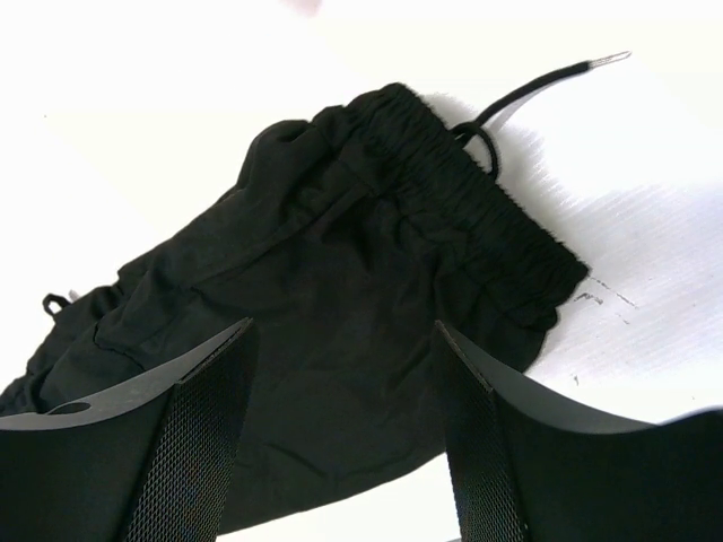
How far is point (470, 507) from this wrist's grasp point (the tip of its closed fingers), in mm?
69

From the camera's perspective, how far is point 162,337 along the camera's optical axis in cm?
30.2

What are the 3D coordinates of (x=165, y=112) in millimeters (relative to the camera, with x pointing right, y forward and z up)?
(-140, 312, 118)

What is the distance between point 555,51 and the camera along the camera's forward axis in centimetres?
21.4

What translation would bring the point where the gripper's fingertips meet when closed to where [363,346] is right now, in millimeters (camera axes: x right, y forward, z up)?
(7, 123, -25)

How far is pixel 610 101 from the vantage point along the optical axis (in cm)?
21.3

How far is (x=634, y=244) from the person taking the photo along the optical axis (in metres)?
0.232

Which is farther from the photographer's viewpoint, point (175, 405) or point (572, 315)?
point (572, 315)

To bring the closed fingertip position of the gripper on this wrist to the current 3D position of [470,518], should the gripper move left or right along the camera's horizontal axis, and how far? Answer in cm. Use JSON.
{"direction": "right", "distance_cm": 3.1}

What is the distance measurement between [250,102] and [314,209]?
0.091 meters

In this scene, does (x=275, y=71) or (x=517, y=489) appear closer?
(x=517, y=489)

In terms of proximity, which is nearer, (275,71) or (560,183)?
(560,183)

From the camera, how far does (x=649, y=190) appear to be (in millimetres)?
221

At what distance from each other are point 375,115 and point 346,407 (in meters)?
0.184

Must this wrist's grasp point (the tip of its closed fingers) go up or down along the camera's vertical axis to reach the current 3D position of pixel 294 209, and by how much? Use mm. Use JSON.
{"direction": "up", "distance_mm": 54}

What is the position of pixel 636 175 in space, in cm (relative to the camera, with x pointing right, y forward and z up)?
(13.8, 22.0, 5.1)

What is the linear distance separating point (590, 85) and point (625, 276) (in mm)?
102

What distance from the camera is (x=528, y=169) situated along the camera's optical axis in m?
0.238

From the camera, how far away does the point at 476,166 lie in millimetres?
223

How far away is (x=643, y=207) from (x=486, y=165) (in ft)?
0.270

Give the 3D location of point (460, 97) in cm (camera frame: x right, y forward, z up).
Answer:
(5.3, 23.8, 9.7)

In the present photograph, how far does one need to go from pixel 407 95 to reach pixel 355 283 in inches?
4.16

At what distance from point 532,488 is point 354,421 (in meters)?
0.246

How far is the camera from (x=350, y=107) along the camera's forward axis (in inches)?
9.11

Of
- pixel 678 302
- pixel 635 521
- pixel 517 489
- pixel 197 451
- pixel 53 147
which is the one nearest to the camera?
pixel 635 521

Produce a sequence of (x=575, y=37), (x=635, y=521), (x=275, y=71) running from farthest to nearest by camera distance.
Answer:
(x=275, y=71)
(x=575, y=37)
(x=635, y=521)

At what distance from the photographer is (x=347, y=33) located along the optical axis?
247 millimetres
